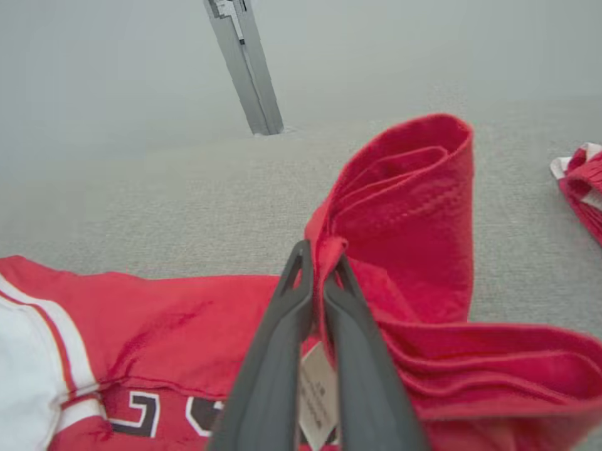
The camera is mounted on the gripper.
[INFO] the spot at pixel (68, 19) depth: 57cm.
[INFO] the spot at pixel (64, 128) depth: 73cm.
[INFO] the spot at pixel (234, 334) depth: 17cm.
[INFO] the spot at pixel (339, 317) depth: 7cm.
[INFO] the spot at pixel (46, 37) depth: 59cm.
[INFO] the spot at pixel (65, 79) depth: 65cm.
